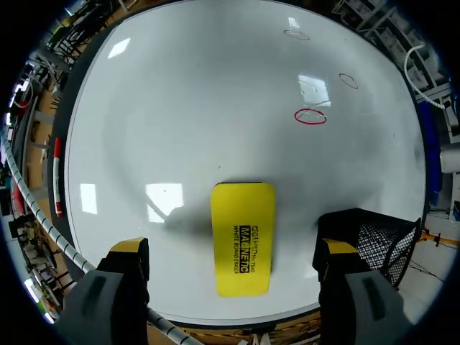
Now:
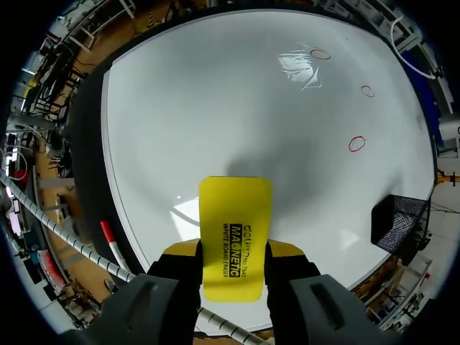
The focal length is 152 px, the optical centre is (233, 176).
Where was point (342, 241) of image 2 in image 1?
hidden
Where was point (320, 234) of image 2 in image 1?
hidden
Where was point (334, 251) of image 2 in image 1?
hidden
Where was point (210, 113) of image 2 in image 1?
[155, 59]
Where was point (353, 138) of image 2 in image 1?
[306, 109]
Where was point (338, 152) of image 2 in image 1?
[275, 113]
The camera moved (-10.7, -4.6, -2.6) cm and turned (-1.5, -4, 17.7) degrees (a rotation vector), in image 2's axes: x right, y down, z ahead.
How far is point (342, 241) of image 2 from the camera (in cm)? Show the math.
In image 1: hidden, so can't triangulate
Depth by eye ≈ 16.3 cm
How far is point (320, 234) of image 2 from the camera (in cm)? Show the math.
In image 1: hidden, so can't triangulate
Depth by eye ≈ 16.4 cm
